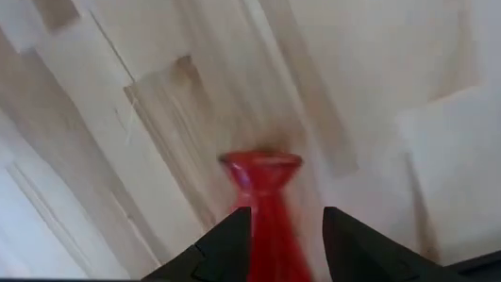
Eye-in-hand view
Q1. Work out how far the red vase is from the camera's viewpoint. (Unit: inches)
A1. 6.1 inches

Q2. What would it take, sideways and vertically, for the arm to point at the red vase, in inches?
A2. left: 0.4 inches / up: 0.1 inches

